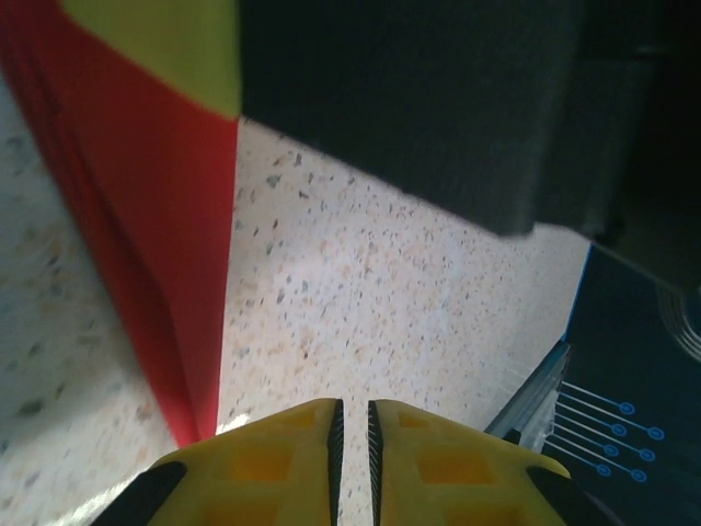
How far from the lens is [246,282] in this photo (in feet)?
0.375

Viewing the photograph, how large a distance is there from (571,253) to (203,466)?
0.444m

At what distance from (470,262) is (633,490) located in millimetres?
590

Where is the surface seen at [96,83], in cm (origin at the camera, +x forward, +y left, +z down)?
(7.4, 4.5, -3.1)

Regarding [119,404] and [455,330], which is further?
[455,330]

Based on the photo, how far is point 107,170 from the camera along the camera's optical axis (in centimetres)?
7.9

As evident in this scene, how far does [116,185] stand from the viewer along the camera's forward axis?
8.1 cm

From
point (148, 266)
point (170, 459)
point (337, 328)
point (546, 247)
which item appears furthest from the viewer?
point (546, 247)

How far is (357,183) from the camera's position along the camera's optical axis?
5.43 inches

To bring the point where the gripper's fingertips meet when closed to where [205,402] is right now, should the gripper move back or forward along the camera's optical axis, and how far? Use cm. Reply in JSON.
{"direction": "forward", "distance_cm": 2.0}

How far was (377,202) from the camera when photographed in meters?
0.149

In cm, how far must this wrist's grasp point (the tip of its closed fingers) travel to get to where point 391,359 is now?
10.1

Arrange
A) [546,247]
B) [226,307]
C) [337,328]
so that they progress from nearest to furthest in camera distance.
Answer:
[226,307], [337,328], [546,247]

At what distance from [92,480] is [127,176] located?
69 mm

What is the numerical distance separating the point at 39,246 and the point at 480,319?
0.791 ft

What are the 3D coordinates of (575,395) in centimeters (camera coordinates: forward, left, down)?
(61.8, -32.9, 19.4)

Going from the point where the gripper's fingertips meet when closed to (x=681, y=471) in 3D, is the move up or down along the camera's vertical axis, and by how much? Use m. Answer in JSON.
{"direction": "down", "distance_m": 0.240}

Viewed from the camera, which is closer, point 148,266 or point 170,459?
point 170,459

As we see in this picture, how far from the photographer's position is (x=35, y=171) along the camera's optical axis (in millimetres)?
71

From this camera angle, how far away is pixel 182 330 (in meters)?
0.101

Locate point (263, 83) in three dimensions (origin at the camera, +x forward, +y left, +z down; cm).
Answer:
(4.2, 0.9, -1.8)

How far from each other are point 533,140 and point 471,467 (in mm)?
52

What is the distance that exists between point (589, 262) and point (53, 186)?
62.7 cm

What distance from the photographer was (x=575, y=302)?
59.5 centimetres

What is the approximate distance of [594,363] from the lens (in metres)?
0.595

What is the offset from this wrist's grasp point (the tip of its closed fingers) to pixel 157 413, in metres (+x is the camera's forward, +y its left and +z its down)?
(0.011, 0.049, 0.003)

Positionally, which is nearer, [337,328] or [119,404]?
[119,404]
